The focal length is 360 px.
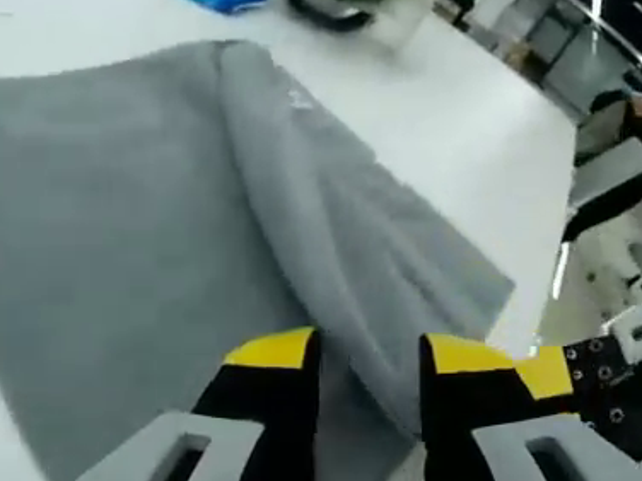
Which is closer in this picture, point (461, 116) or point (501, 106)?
point (461, 116)

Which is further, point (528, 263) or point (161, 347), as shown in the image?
point (528, 263)

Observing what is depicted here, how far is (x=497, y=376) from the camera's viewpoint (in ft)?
0.28

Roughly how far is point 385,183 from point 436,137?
0.566ft

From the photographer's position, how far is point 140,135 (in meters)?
0.23

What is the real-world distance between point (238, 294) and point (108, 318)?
0.238 feet

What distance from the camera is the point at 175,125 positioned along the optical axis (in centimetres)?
24.8

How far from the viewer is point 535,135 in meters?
0.71

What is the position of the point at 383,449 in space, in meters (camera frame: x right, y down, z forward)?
(0.029, 0.113, 0.169)

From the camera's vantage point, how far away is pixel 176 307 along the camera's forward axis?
0.17m

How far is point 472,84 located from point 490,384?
81.1 centimetres

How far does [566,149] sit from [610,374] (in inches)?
38.10

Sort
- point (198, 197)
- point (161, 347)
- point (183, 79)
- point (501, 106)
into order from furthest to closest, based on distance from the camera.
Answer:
point (501, 106) → point (183, 79) → point (198, 197) → point (161, 347)

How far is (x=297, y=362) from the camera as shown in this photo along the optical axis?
9.9cm

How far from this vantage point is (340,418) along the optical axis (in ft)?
0.57

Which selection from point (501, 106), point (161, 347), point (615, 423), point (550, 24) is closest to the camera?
point (615, 423)

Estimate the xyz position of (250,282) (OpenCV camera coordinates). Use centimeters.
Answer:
(-4.0, 2.4, 20.2)

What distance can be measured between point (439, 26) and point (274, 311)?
1275 millimetres

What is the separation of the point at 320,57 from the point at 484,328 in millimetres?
389

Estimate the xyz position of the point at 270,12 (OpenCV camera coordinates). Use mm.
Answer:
(-87, -346, 478)

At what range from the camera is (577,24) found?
3722 millimetres

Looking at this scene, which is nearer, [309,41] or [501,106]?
[309,41]

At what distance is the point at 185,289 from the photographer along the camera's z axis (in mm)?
182
